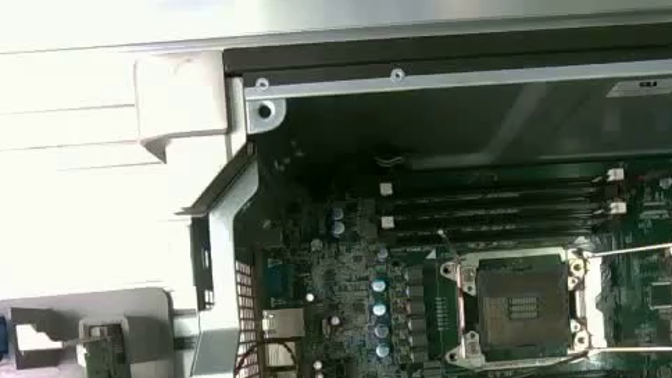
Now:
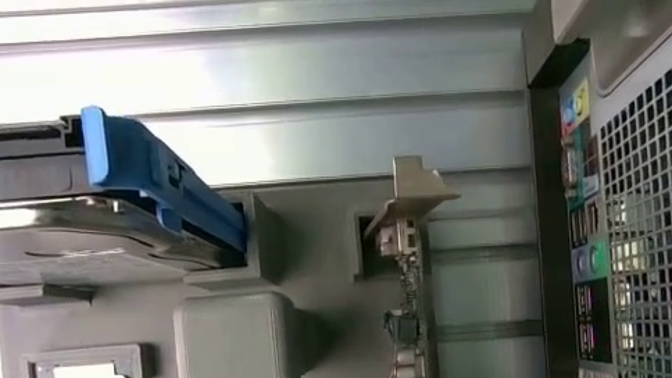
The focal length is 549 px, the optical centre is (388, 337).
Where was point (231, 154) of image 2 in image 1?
[22, 267]
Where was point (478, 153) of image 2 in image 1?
hidden
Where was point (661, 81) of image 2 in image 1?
hidden
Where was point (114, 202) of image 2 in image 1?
out of view
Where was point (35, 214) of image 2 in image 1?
out of view
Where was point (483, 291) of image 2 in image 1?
hidden
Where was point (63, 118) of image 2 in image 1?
out of view
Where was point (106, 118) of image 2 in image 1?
out of view
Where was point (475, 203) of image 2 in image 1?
hidden
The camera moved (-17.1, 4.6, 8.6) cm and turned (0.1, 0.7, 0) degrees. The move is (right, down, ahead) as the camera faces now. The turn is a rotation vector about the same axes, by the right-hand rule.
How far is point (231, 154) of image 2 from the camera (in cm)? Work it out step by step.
Match in image 1: (22, 267)
Lens distortion: small
Corrected for the turn = (22, 267) rotated by (-0.1, -0.7, 0) degrees = (12, 267)
Disparity in x = 12 - 231 = -219 px
Pixels from centre = 12 - 388 = -376 px
Depth = (focal length · move right - pixels from centre · move ahead) / disparity = (549 · (-17.1) - (-376) · 8.6) / (-219) = (-9387.9 - (-3233.6)) / (-219) = -6154.3 / (-219) = 28.1 cm
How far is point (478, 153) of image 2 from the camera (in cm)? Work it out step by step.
Match in image 1: hidden, so can't triangulate
Depth ≈ 27.8 cm
